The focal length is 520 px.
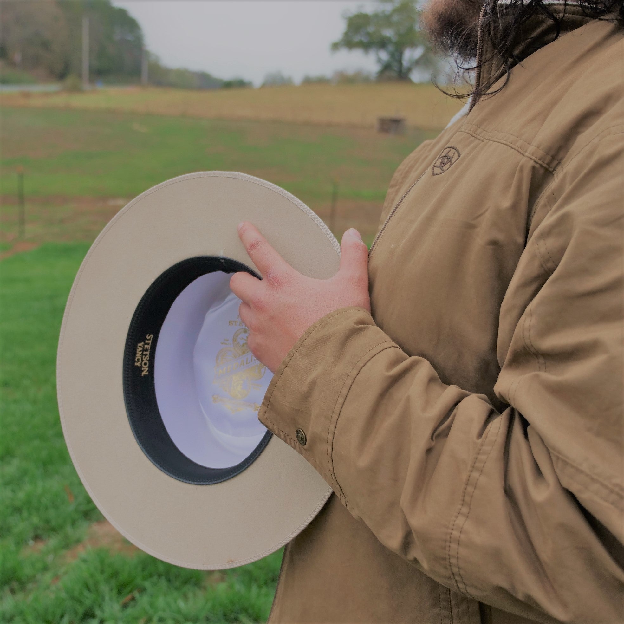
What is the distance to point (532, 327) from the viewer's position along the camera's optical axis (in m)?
0.60

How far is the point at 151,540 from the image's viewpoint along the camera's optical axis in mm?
1068

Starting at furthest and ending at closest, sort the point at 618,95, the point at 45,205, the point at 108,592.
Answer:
the point at 45,205 → the point at 108,592 → the point at 618,95

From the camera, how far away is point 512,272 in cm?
71

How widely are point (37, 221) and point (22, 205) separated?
71 cm

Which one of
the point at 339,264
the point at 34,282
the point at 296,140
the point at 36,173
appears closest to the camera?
the point at 339,264

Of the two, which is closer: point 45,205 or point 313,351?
point 313,351

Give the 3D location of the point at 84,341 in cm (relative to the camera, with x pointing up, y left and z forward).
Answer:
(-6, 50, 115)

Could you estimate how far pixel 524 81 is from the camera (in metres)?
0.79

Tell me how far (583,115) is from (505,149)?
11cm

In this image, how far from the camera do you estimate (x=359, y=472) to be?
2.26ft

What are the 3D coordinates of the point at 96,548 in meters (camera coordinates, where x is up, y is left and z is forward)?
(-1.07, 0.97, 2.35)

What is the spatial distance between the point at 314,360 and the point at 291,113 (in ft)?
75.8

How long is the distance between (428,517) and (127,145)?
19.0 meters

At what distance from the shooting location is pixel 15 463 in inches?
116

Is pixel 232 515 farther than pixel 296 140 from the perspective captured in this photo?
No

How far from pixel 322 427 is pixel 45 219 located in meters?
12.1

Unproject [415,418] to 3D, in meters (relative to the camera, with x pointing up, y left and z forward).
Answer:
(-0.13, -0.13, 0.66)

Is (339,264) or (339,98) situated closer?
(339,264)

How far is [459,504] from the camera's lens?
0.61 metres

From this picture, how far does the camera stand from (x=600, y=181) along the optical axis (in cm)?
58

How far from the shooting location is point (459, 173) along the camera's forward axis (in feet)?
2.60

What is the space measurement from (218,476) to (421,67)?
4.26 feet
